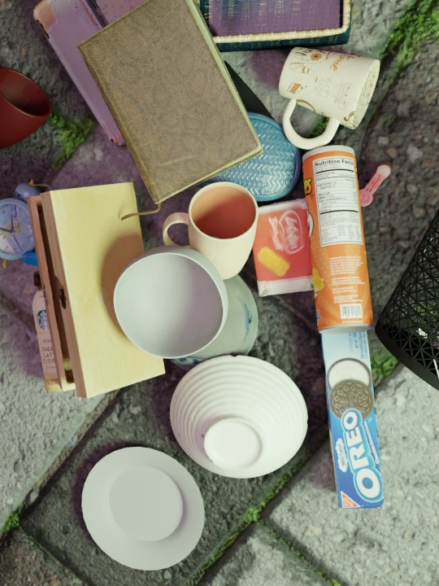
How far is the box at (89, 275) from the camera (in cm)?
92.8
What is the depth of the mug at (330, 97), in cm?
87.5
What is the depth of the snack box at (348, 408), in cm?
91.8
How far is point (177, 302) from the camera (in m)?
0.855
